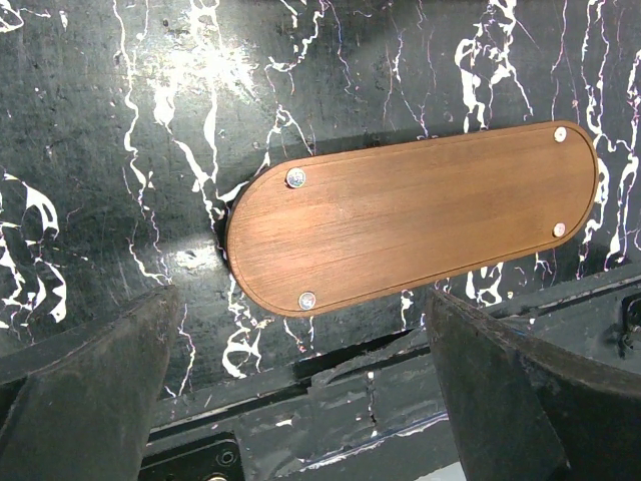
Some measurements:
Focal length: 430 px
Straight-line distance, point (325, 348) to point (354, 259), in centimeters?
8.0 cm.
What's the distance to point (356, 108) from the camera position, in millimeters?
295 mm.
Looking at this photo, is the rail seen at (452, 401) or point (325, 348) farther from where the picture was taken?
Point (325, 348).
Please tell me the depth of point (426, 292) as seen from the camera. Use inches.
13.8 in.
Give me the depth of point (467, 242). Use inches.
12.7 in.
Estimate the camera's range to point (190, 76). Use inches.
9.8 in.
